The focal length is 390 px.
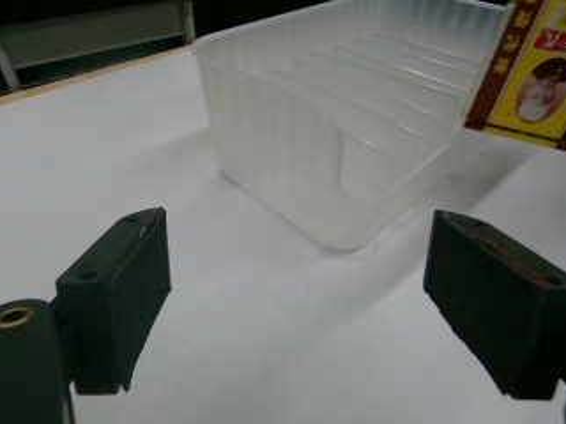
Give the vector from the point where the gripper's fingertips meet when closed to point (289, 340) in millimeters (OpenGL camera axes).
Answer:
(0, -57, -79)

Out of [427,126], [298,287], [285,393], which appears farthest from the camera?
[427,126]

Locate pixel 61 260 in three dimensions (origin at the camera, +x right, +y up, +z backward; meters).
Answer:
(-0.133, -0.029, -0.221)

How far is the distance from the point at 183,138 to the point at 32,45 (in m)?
1.506

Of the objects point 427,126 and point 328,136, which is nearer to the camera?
point 328,136

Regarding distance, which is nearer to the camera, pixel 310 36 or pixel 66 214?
pixel 66 214

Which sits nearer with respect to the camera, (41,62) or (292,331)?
(292,331)

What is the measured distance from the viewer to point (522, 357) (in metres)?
0.073

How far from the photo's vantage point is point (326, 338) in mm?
195

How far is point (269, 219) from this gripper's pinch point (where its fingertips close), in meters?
0.142

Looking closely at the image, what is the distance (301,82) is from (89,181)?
0.170 metres

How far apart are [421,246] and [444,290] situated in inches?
6.13

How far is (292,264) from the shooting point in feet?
0.751

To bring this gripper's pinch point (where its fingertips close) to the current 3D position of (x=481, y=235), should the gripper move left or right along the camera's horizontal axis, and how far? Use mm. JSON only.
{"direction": "right", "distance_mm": 41}

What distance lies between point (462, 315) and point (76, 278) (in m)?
0.082

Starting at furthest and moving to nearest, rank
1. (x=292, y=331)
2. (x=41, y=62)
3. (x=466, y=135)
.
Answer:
(x=41, y=62)
(x=466, y=135)
(x=292, y=331)

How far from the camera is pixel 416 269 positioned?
231 mm

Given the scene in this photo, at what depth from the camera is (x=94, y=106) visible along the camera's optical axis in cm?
35.3

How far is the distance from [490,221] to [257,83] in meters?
0.182

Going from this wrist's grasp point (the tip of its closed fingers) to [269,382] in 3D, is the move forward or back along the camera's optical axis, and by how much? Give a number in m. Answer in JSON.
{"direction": "forward", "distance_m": 0.063}

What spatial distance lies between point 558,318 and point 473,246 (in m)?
0.021

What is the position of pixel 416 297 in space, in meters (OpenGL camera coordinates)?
(0.074, -0.047, -0.217)

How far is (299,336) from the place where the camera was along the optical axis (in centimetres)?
19.5

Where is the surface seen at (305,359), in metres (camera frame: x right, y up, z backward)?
(0.010, -0.071, -0.186)

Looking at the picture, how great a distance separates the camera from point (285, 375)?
0.180 meters

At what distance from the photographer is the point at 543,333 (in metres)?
0.070

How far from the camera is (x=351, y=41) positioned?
33.6 cm
